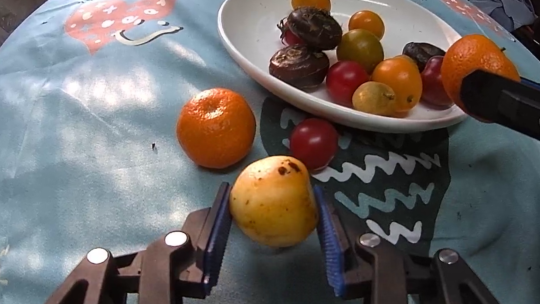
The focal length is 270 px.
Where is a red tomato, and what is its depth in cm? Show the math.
Position in the image: (313, 141)
Edges: (296, 125), (332, 158)
Apparent size = sqrt((332 - 296)^2 + (158 - 125)^2) = 49 px
Actual size: about 2.9 cm
Distance = focal length * actual size / apparent size = 270 * 2.9 / 49 = 16.0 cm
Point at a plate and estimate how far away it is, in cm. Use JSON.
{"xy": [254, 18], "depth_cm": 25.7}
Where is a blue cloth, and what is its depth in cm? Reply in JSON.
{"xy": [54, 115], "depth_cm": 16.9}
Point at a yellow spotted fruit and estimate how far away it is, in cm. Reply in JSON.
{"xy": [273, 200], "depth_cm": 9.8}
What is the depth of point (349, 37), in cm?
19.2
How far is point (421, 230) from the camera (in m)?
0.131
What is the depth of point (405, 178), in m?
0.154
